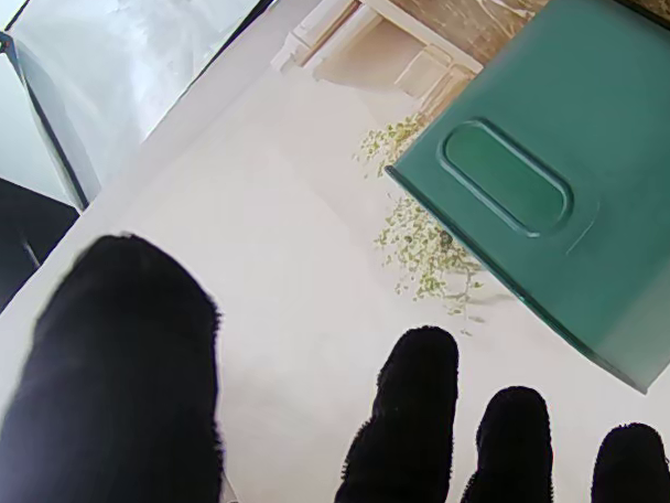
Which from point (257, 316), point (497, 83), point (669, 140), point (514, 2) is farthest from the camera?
point (257, 316)

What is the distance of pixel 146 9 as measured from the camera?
2148 millimetres

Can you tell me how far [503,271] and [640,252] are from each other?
6.6 cm

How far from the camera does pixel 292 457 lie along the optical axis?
801 mm

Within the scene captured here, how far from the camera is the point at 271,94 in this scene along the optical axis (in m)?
1.108

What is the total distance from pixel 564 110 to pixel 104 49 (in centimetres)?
216.2

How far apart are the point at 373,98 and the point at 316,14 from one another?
0.264 metres

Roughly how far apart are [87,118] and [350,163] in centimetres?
144.3

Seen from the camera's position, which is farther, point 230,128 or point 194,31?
point 194,31

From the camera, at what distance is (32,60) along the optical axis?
2452mm

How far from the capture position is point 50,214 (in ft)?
12.264

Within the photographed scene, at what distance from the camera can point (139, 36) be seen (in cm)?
211.5

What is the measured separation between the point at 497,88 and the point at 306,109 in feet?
2.437

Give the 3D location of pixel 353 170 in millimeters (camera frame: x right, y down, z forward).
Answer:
(33, -116, 909)

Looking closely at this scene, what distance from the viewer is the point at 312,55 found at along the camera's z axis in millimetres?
1079

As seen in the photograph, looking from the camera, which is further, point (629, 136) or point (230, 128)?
point (230, 128)

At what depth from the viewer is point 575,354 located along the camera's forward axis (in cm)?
60.6

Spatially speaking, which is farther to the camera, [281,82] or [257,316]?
[281,82]

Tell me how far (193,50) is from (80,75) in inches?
19.72

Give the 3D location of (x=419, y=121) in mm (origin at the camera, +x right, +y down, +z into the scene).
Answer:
(123, -181, 863)

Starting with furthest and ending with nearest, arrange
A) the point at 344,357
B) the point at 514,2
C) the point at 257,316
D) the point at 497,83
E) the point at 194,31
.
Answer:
the point at 194,31 > the point at 257,316 > the point at 344,357 > the point at 514,2 > the point at 497,83

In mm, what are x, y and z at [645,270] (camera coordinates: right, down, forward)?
(146, 8, 263)

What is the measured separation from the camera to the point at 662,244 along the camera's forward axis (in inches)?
10.28
